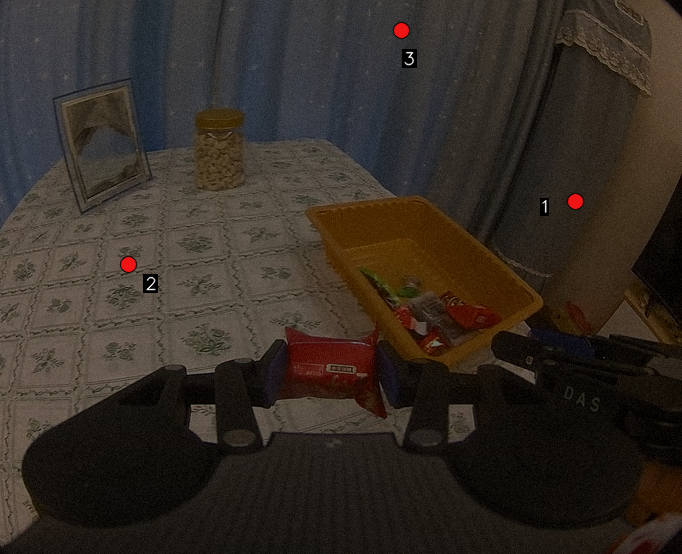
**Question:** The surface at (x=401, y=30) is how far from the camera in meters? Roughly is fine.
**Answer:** 0.77m

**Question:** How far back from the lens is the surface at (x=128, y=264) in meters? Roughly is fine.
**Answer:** 0.37m

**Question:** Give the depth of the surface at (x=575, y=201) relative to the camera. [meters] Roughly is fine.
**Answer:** 0.98m

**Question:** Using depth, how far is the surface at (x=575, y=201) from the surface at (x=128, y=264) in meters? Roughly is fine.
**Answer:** 1.42m

